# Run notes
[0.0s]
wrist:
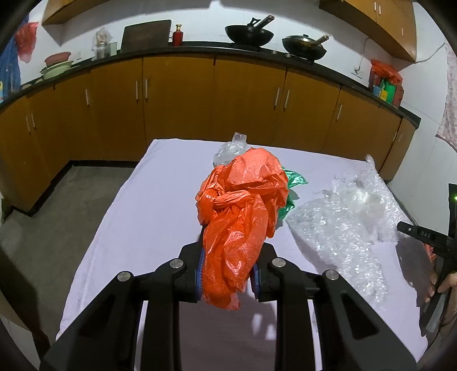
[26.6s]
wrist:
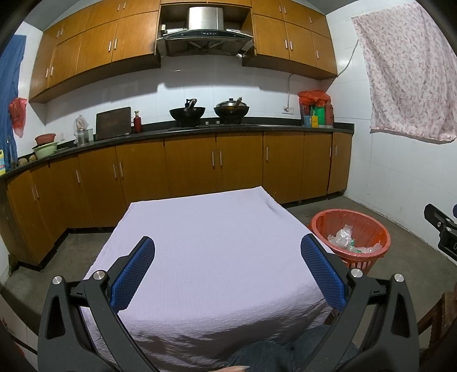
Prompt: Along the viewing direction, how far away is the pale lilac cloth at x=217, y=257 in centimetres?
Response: ~37.6 cm

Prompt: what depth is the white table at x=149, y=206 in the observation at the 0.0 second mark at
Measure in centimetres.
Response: ~21.4 cm

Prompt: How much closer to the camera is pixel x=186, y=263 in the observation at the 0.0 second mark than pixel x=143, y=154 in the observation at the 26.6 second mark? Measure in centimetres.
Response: 108.4 cm

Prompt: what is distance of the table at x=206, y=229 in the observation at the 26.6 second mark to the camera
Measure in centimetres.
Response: ~49.1 cm

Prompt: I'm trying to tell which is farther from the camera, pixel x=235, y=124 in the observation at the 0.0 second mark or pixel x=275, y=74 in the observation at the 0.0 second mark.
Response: Pixel x=235, y=124 in the observation at the 0.0 second mark

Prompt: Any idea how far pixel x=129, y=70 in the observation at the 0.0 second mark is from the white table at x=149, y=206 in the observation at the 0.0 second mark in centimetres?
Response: ~91.6 cm

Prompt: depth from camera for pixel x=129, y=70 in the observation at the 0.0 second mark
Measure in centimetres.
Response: ~69.2 cm

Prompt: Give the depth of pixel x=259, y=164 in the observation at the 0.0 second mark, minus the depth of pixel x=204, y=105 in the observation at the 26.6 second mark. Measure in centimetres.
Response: -155.4 cm

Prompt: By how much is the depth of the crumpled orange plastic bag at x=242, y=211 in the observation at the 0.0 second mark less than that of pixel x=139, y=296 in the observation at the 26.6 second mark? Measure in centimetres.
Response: 15.5 cm

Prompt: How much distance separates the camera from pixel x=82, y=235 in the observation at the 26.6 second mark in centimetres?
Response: ~118.6 cm

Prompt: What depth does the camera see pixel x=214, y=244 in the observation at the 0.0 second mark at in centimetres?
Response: ~8.6 cm

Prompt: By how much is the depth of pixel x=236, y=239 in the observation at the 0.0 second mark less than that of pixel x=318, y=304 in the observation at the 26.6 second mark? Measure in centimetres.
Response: 17.6 cm

